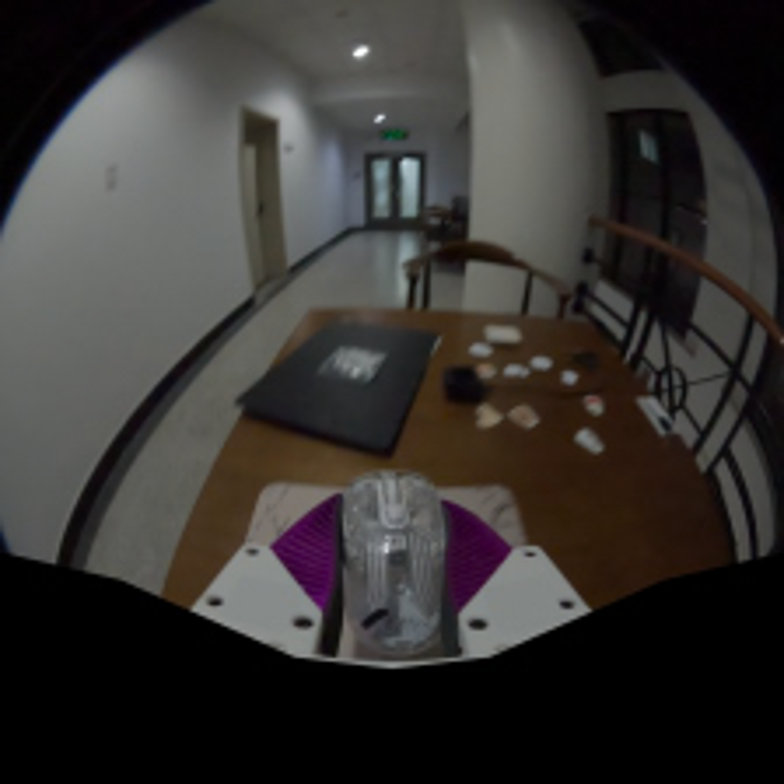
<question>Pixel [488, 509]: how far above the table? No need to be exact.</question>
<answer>about 0cm</answer>
